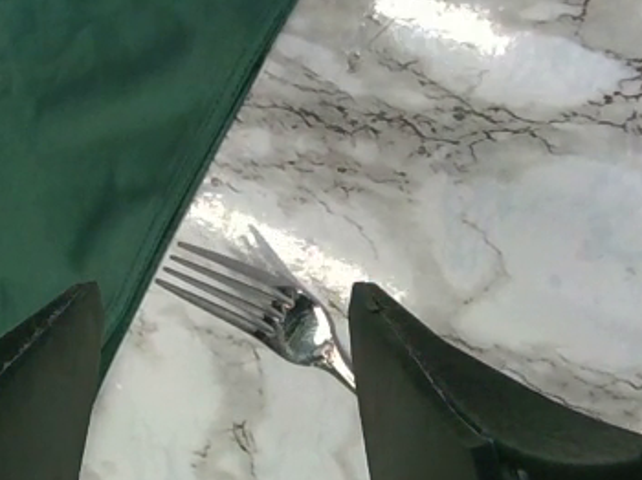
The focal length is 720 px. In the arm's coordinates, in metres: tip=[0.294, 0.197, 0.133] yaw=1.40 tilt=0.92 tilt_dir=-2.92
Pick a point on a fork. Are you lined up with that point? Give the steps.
Fork: at (261, 303)
Spot straight below the gripper: (384, 245)
Gap right in the image ≈ -0.049 m
Gap up in the image ≈ -0.025 m
Image right, in the arm's axes = (cos(yaw), sin(yaw)) = (cos(1.40), sin(1.40)) = (0.170, 0.985)
Image up, in the arm's axes = (-sin(yaw), cos(yaw)) = (-0.985, 0.170)
Move = gap right × image right + gap up × image up = -0.049 × (0.170, 0.985) + (-0.025) × (-0.985, 0.170) = (0.016, -0.053) m
New position = tip + move = (0.294, 0.197) + (0.016, -0.053) = (0.310, 0.144) m
Distance to move = √(0.016² + (-0.053)²) = 0.055 m
Lined up (within 0.02 m)? 0.055 ≥ 0.02, so no
